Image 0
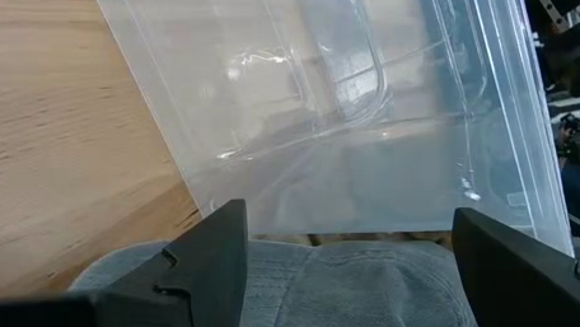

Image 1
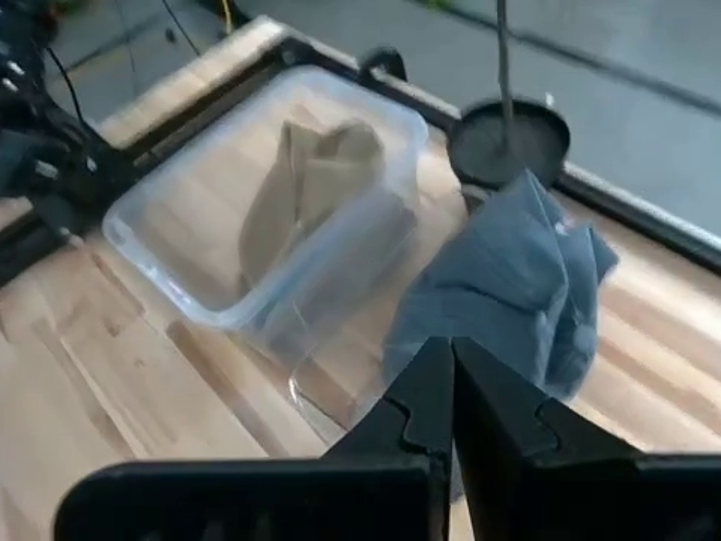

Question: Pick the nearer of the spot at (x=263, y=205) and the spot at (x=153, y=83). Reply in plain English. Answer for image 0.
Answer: It's the spot at (x=153, y=83).

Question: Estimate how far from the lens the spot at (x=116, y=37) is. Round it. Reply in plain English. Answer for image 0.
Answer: That's 18 cm.

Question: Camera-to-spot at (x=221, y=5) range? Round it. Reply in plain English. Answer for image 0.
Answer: About 24 cm from the camera.

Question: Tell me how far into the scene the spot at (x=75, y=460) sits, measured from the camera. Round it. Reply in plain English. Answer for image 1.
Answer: I'd say 49 cm.

